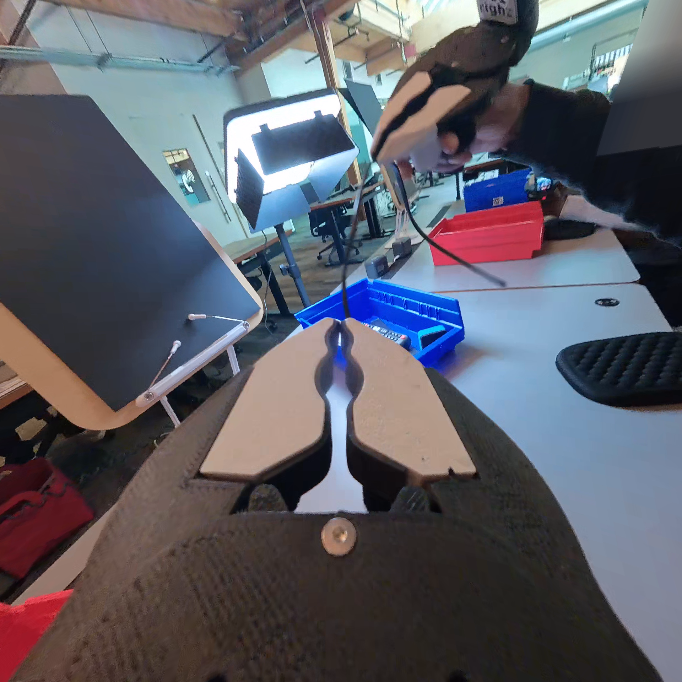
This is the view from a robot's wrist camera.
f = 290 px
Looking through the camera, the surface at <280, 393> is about 84 millimetres away.
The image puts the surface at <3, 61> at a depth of 3272 millimetres.
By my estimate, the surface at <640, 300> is 525 millimetres from the camera.
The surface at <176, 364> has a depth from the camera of 449 millimetres.
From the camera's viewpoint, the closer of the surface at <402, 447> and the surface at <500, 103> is the surface at <402, 447>.
